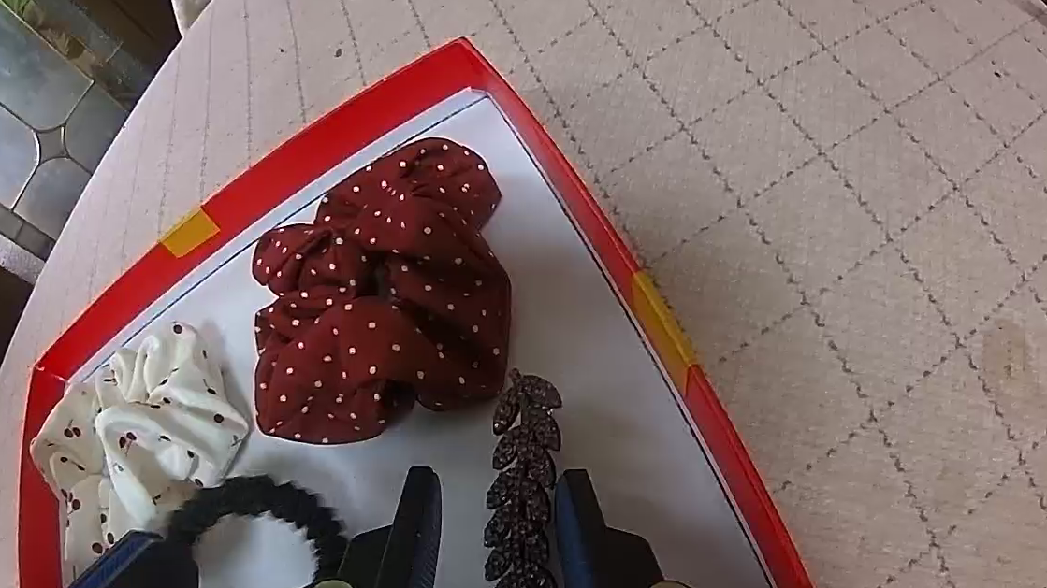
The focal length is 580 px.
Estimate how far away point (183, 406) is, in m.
0.161
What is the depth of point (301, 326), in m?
0.146
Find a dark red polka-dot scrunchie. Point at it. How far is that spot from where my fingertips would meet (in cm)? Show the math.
Where the fingertips would meet: at (498, 496), depth ≈ 12.9 cm
Dark red polka-dot scrunchie: at (391, 309), depth ≈ 13.3 cm
Ahead = object depth - fingertip depth = 13.3 - 12.9 = 0.4 cm
Right of the fingertips ≈ -2.5 cm
Down from the fingertips ≈ -4.3 cm
Distance = √(ahead² + right² + down²) = √(0.4² + (-2.5)² + (-4.3)²) = 5.0 cm
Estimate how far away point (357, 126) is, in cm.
19.9
